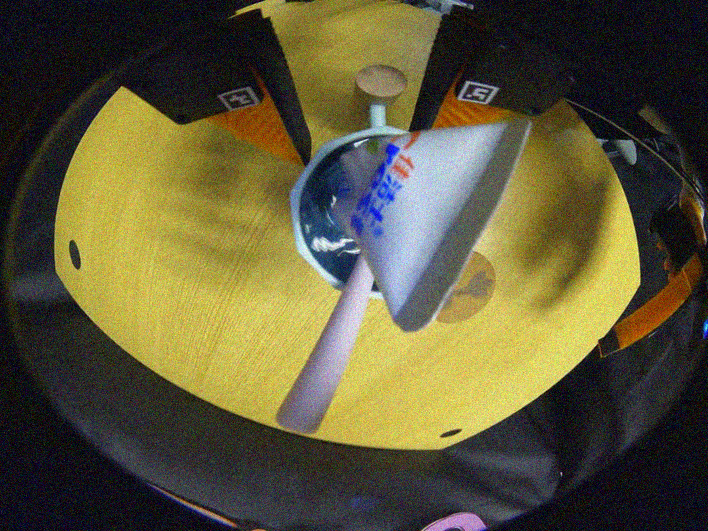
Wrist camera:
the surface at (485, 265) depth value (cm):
20.5
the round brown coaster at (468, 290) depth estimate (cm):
21.5
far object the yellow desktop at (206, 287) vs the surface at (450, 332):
surface at (450, 332)
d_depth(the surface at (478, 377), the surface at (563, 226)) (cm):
8.4
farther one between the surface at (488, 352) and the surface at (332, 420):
surface at (332, 420)
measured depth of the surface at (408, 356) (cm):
24.6
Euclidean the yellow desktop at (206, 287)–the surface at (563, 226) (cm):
39.7
